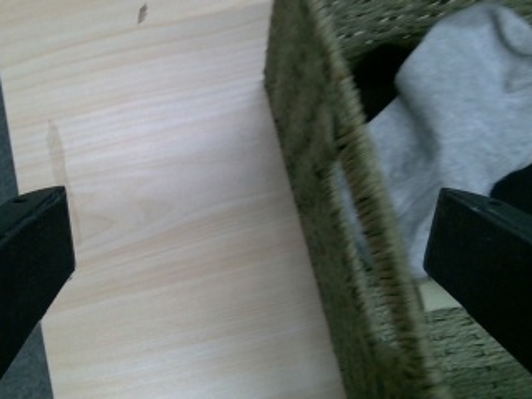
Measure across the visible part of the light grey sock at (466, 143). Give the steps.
Actual size ≈ 7.4 cm
Edges: (397, 88), (505, 174)
Apparent size = √((505 − 397)² + (174 − 88)²) = 138 px
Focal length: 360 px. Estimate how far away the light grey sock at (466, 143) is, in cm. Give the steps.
Depth = focal length × actual size / apparent size = 360 × 7.4 / 138 = 19.3 cm
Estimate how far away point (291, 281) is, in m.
0.230
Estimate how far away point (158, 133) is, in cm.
24.9
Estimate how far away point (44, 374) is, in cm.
83.7
